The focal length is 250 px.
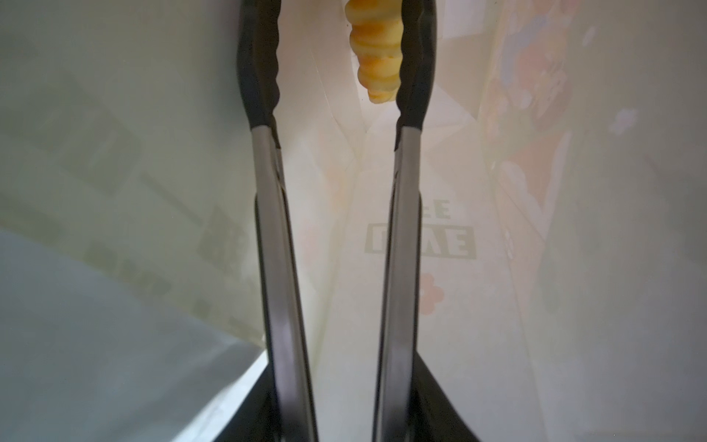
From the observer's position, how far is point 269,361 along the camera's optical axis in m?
0.07

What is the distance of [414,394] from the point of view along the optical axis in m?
0.06

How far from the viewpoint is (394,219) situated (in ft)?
0.25

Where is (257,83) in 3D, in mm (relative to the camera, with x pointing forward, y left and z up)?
(83, 30, 42)

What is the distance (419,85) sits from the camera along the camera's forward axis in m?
0.09

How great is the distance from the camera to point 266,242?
74 mm

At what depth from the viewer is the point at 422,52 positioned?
91mm

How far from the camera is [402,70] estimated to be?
94 millimetres

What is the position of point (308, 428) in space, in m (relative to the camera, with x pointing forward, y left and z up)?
(0.061, 0.009, -0.049)

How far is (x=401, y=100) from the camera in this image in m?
0.09

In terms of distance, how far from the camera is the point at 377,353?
0.703ft
